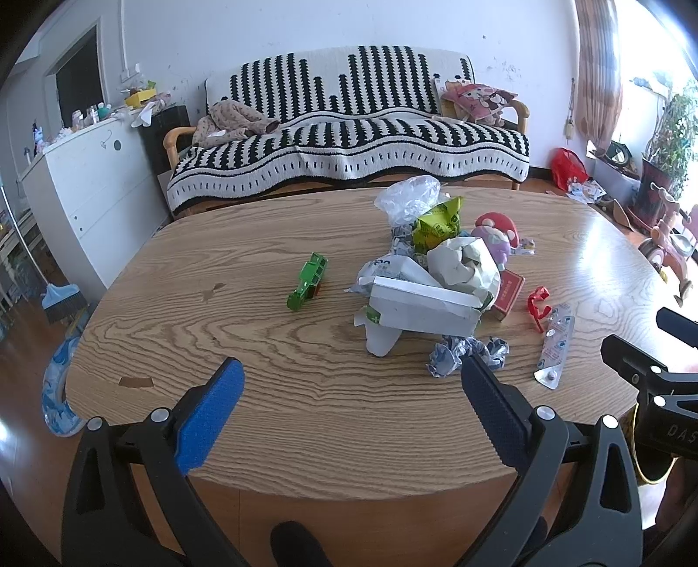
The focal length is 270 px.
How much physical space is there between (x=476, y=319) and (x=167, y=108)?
1.856 metres

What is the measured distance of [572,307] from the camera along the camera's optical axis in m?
0.273

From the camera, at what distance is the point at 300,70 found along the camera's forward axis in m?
1.149

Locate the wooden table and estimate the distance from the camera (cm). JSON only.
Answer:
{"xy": [270, 392], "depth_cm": 23.7}

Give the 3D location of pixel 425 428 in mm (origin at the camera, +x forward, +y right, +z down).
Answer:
(201, 65, 125)

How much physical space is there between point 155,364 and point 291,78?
1.557m

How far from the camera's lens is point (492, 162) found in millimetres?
971

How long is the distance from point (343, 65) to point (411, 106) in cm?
45.6

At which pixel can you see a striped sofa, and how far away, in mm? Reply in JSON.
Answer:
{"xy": [349, 144], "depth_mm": 930}

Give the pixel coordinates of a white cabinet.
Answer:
(91, 192)

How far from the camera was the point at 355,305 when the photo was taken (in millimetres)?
313

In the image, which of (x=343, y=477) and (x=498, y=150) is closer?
(x=343, y=477)

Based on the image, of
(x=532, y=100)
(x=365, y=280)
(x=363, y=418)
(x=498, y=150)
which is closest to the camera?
(x=363, y=418)

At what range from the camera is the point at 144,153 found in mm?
1193

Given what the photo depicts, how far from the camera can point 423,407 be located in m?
0.216

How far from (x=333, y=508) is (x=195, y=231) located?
554 mm

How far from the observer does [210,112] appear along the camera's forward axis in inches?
44.31

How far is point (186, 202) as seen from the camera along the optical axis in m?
0.995

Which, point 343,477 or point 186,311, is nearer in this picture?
point 343,477

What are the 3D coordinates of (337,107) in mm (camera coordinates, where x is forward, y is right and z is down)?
(1247, -69, -970)
